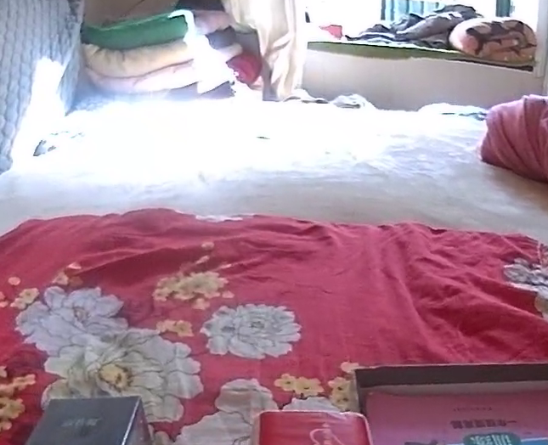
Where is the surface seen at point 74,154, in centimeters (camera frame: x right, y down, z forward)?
(-51.3, -19.0, 129.6)

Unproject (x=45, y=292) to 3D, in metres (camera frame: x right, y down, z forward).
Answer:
(-0.290, 0.081, 0.619)

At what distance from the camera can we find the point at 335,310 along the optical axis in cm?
58.3

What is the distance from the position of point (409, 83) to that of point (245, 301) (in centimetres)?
267.9

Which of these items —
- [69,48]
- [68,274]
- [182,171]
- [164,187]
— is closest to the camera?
[68,274]

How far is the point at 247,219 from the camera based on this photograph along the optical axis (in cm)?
79.6

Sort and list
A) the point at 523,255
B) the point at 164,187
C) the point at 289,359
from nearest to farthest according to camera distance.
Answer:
the point at 289,359 → the point at 523,255 → the point at 164,187

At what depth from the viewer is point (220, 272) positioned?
66.9cm

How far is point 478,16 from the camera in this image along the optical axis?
315.0cm

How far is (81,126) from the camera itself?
4.972ft

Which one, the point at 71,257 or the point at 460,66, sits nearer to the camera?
the point at 71,257

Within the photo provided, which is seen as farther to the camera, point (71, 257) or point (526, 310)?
point (71, 257)

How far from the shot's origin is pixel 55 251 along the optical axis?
27.85 inches

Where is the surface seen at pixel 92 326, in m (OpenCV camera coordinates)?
(-0.205, 0.112, 0.558)

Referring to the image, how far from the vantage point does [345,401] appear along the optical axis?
1.437 ft

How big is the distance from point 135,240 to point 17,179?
54.4 centimetres

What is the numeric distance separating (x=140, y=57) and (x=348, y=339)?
1698 mm

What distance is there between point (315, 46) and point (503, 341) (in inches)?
106.32

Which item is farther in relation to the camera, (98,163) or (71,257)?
(98,163)

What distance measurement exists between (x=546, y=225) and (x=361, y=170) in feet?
1.377

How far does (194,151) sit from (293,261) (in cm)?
67.3

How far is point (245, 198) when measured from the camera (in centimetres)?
95.2

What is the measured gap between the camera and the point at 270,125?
5.223 ft
